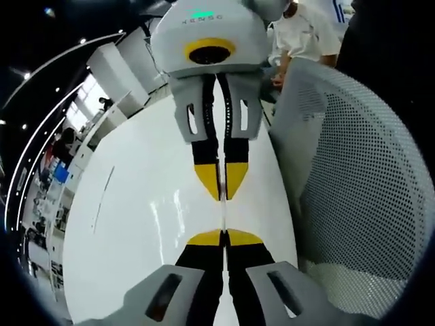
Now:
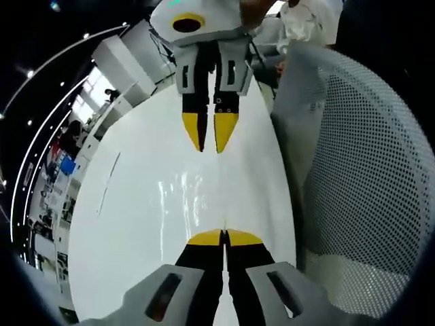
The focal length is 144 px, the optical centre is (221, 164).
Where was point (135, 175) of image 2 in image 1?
[131, 189]
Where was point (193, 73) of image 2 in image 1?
moved
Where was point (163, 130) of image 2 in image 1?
[159, 144]
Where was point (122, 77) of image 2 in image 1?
[116, 85]
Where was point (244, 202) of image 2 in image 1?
[244, 218]
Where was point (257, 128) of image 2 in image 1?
[255, 144]
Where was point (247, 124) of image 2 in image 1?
hidden
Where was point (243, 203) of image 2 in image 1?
[244, 219]
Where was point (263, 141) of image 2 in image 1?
[261, 157]
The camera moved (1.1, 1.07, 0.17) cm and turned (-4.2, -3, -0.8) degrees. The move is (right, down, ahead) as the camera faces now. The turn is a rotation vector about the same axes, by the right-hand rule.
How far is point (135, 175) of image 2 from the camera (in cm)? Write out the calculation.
Match in image 1: (131, 189)
Lens distortion: too large to triangulate
Depth by eye ≈ 36.0 cm
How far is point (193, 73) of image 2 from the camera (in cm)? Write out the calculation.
Match in image 1: it moved, so can't triangulate
Depth by eye ≈ 13.0 cm
